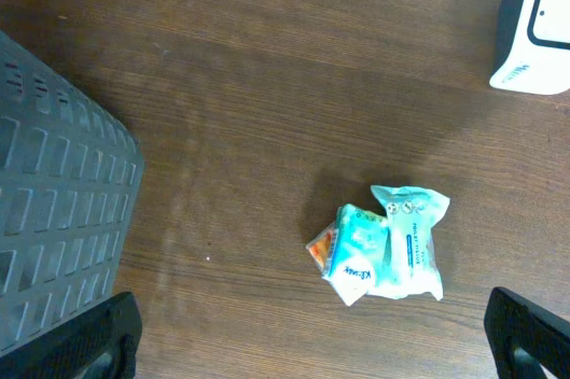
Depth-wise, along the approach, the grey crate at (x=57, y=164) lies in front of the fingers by 14.1 cm.
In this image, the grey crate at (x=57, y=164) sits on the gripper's left.
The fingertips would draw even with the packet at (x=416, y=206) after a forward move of 23.6 cm.
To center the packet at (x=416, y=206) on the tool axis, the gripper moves 10.2 cm right and 10.1 cm down.
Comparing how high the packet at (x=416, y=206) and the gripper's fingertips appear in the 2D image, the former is higher.
